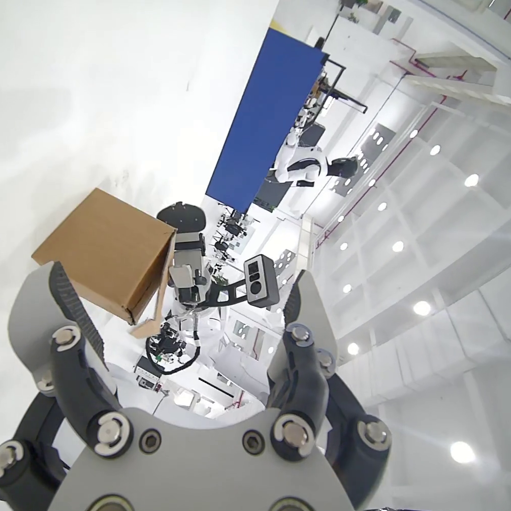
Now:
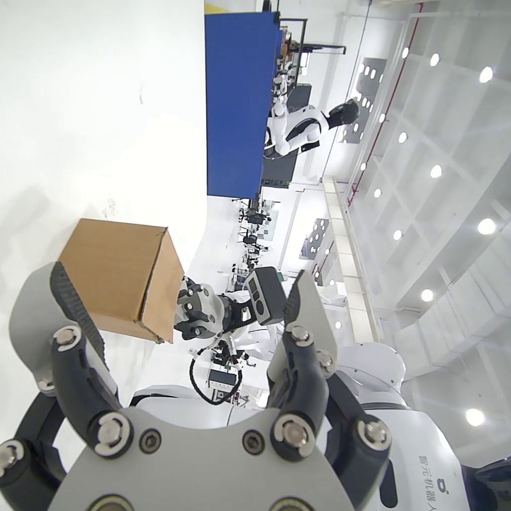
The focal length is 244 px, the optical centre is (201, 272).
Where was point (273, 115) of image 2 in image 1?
[284, 142]
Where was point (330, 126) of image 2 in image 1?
[328, 173]
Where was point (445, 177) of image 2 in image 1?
[403, 253]
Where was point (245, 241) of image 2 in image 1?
[216, 245]
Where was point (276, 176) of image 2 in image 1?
[266, 197]
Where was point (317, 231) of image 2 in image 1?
[282, 260]
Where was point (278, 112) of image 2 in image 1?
[289, 141]
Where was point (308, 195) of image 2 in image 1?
[286, 225]
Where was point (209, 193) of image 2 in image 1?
[206, 192]
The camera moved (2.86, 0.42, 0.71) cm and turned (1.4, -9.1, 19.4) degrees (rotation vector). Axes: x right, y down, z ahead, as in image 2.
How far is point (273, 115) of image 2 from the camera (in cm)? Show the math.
Match in image 1: (284, 142)
Lens distortion: small
Without the rotation = (284, 142) rotated by (-1.4, 9.1, -19.4) degrees = (277, 115)
Parallax in x = 277 - 273 = 4 px, too small to triangulate
Depth by eye ≈ 195.3 cm
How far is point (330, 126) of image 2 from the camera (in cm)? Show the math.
Match in image 1: (328, 173)
Lens distortion: too large to triangulate
Depth by eye ≈ 207.8 cm
